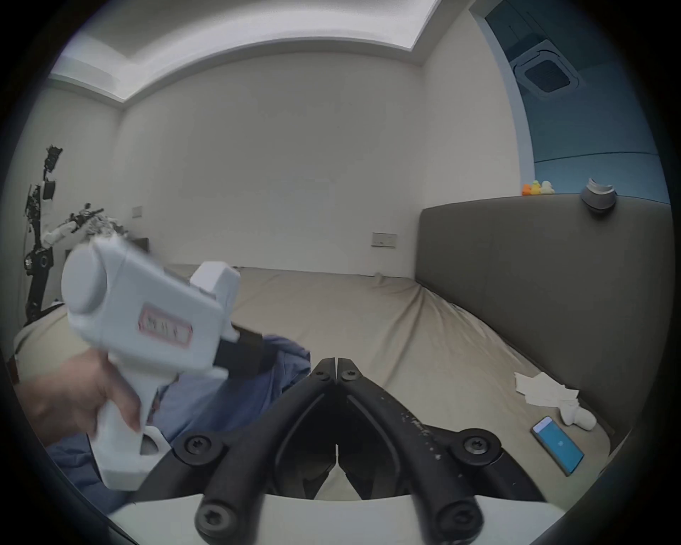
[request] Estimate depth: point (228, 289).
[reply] Roughly 166 millimetres from the viewpoint.
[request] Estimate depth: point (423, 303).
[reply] Roughly 885 millimetres from the viewpoint.
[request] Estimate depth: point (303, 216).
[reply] Roughly 1292 millimetres from the viewpoint.
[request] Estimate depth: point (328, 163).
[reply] Roughly 1217 millimetres from the viewpoint.
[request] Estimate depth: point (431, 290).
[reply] Roughly 1119 millimetres from the viewpoint.
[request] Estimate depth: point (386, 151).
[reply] Roughly 1212 millimetres from the viewpoint.
